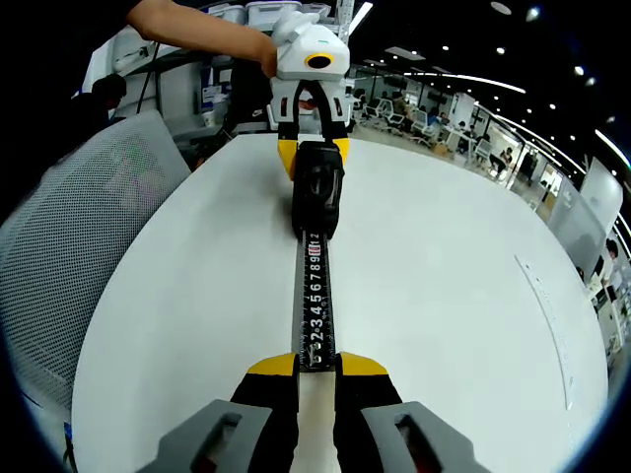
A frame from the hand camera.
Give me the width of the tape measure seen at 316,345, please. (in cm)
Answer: Roughly 2.1 centimeters.
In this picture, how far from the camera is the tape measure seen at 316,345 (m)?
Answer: Roughly 0.124 meters.
